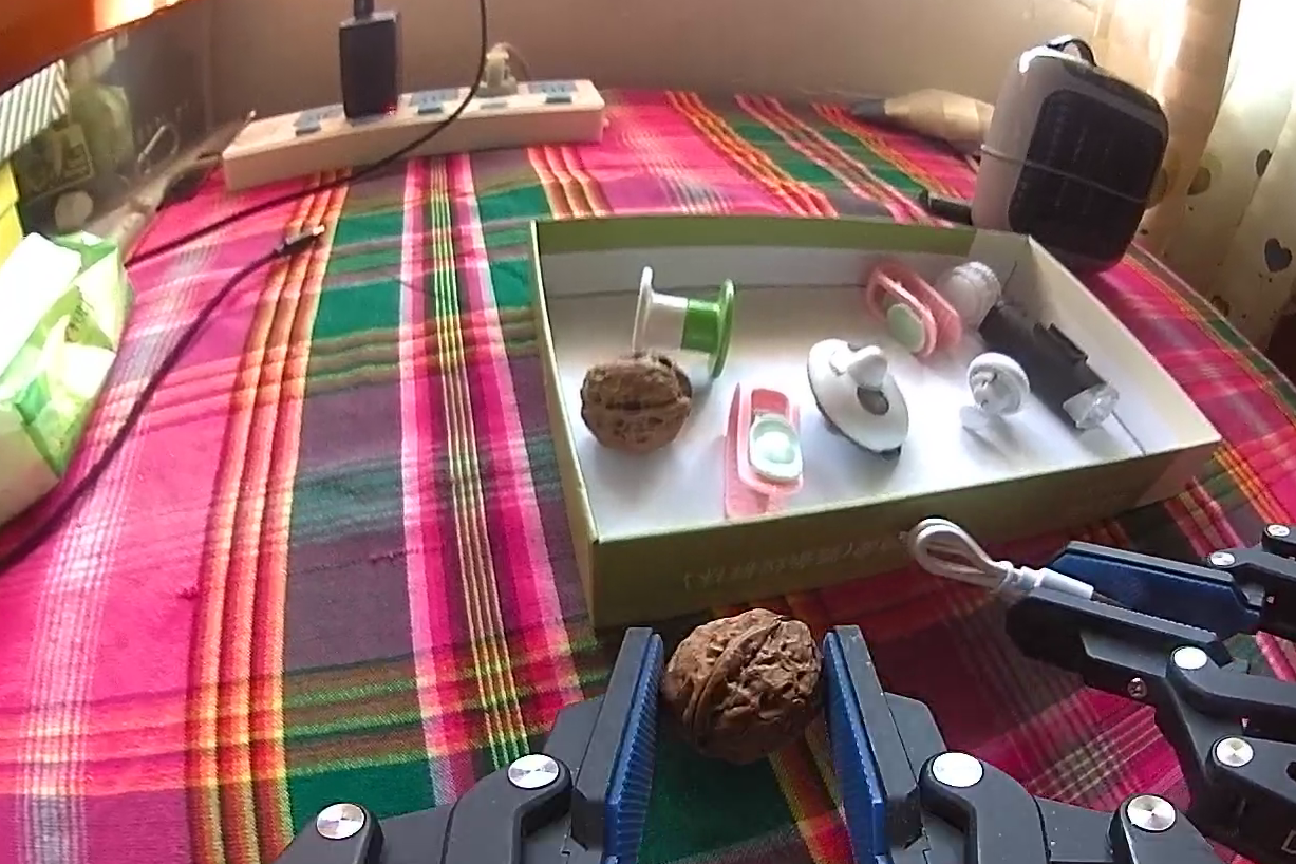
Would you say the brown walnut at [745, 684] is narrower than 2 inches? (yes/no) yes
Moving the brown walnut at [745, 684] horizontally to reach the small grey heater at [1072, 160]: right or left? right
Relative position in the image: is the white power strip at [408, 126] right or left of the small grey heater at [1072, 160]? left
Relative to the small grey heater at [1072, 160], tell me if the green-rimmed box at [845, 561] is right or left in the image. left
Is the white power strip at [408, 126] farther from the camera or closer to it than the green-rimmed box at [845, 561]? farther
